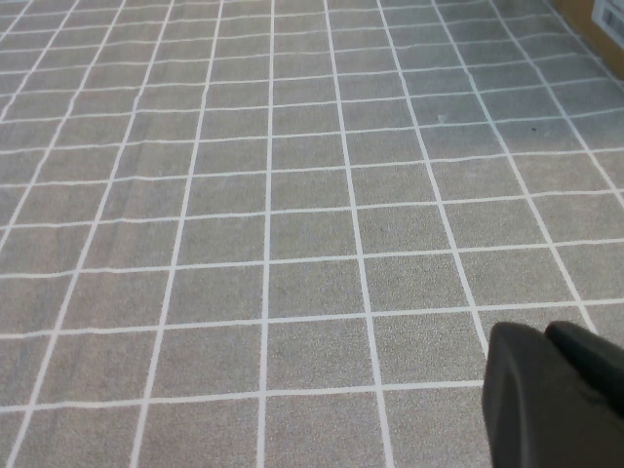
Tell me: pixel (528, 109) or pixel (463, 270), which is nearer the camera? Pixel (463, 270)
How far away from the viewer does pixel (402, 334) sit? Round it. 26 centimeters
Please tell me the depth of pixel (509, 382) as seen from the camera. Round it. 9 centimeters
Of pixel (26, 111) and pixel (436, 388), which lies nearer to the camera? Pixel (436, 388)
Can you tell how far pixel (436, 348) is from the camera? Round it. 25 centimeters
